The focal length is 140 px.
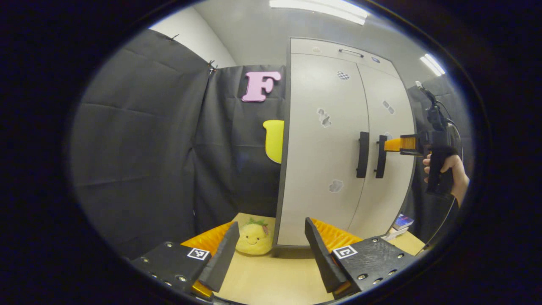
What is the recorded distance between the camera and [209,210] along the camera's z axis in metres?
0.961

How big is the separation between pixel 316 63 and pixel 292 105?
0.231 metres

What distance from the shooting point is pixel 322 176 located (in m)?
0.386

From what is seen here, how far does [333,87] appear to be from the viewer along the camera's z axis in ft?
1.195

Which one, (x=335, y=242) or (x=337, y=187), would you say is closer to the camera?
(x=335, y=242)

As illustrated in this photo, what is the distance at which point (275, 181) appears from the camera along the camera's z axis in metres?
0.943

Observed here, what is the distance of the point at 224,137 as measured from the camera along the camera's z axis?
0.979 metres

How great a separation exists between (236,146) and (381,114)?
0.901 meters

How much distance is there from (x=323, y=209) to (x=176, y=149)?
916 mm

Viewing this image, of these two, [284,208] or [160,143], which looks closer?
[284,208]

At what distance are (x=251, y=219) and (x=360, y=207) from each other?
484mm

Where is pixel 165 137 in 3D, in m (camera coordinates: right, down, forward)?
(-0.644, -0.117, 0.652)

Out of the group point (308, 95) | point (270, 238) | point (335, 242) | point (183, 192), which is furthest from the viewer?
point (183, 192)

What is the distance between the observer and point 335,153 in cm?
37.6

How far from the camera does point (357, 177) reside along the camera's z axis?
0.334 meters

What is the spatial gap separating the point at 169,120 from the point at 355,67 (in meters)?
1.046

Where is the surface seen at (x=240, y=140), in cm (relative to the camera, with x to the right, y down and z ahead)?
(-21.2, -11.7, 96.4)

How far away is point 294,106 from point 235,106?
733 millimetres

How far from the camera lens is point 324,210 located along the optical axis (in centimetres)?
39.0

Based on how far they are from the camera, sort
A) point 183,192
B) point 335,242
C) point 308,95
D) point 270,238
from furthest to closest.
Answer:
1. point 183,192
2. point 270,238
3. point 308,95
4. point 335,242

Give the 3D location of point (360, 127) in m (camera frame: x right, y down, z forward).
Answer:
(0.292, -0.098, 0.360)

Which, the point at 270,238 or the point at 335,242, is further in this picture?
the point at 270,238

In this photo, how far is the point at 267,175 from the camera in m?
0.949
